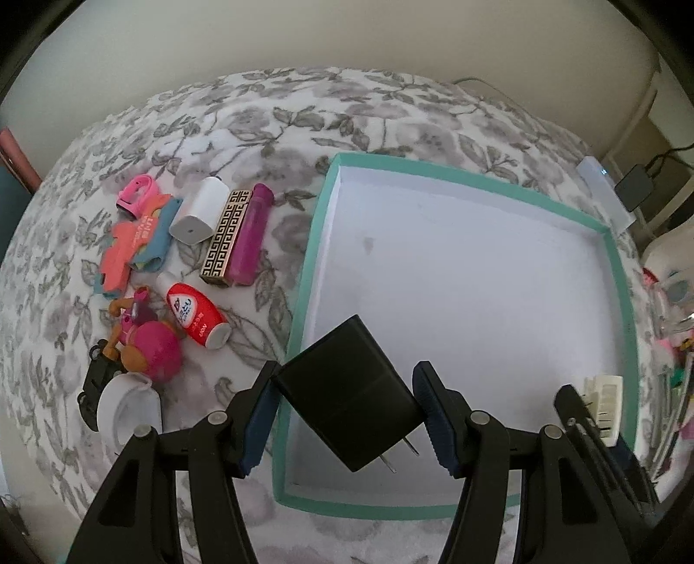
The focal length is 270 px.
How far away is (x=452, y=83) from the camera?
1.045ft

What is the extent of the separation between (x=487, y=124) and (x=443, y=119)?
0.068 meters

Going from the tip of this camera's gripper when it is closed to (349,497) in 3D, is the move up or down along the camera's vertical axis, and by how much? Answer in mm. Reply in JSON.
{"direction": "down", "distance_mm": 86}

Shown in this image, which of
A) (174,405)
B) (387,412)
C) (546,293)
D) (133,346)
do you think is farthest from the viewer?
(546,293)

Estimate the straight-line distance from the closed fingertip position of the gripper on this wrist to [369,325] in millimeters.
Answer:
43

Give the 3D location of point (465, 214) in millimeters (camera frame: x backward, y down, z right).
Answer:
(-196, -69, 99)

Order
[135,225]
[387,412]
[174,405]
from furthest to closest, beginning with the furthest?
[135,225], [174,405], [387,412]

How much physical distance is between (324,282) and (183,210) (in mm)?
123

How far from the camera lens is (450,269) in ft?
0.588

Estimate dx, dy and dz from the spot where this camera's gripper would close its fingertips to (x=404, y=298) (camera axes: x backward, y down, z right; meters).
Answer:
(-0.041, -0.034, 0.038)

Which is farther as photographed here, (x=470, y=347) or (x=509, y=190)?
(x=509, y=190)

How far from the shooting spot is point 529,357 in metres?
0.156

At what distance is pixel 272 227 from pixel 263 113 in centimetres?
18.5

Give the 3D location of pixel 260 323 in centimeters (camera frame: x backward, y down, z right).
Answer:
(-16.9, 1.7, -5.6)

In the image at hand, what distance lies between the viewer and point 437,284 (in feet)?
0.575

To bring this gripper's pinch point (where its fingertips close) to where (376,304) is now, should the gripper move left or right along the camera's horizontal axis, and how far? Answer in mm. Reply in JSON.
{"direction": "right", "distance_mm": 20}

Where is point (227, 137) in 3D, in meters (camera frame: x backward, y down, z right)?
(-0.235, -0.178, -0.132)

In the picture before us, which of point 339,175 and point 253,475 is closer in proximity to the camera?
point 253,475

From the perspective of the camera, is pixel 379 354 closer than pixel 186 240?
Yes

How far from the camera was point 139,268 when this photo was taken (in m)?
0.174

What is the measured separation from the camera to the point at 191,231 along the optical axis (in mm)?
175

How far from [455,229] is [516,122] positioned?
279 millimetres

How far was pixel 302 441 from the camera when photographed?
0.461 feet

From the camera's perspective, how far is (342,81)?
28.7cm

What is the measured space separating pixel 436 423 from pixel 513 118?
43.0 centimetres

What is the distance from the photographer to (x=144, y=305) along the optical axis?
15.1 centimetres

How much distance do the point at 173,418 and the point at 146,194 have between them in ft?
0.695
